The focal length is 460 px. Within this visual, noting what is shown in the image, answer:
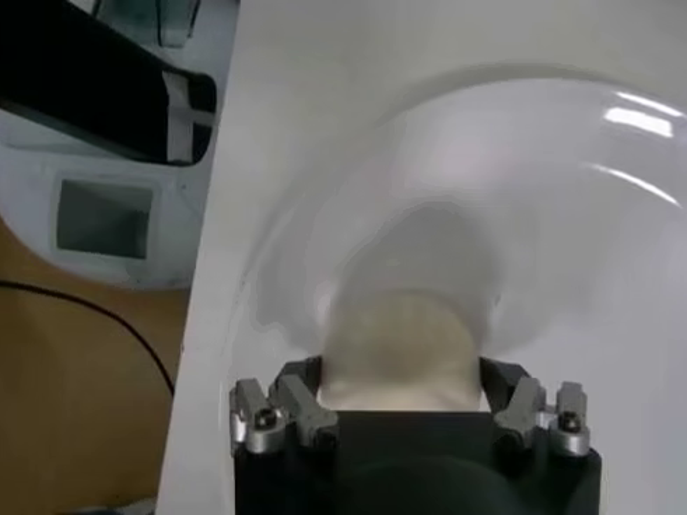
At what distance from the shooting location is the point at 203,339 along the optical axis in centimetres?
25.4

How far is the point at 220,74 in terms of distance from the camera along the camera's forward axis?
823 mm

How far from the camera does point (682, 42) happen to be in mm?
245

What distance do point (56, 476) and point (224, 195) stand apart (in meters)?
1.07

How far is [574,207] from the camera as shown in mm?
232

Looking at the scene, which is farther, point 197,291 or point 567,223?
point 197,291

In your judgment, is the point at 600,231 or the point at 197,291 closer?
the point at 600,231

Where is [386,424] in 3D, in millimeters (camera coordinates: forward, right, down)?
(160, 15, 59)

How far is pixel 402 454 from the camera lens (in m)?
0.14

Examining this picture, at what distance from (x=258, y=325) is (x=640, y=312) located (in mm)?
196

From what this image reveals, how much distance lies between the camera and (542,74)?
0.827ft

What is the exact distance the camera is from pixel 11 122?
2.812ft

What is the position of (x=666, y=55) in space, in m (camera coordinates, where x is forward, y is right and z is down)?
(0.245, 0.184, -0.115)

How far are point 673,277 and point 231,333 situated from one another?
0.23m

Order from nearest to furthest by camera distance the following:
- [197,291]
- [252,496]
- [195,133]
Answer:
[252,496]
[197,291]
[195,133]

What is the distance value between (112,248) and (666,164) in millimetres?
829

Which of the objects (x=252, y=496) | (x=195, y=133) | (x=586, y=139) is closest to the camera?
(x=252, y=496)

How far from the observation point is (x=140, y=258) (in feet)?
2.70

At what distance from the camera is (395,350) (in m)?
0.23

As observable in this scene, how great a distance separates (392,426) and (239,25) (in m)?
0.24

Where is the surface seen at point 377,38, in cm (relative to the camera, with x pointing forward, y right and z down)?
(26.6, 2.0, -12.8)

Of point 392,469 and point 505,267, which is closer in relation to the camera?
point 392,469

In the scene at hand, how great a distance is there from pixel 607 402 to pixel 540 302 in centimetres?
6.1
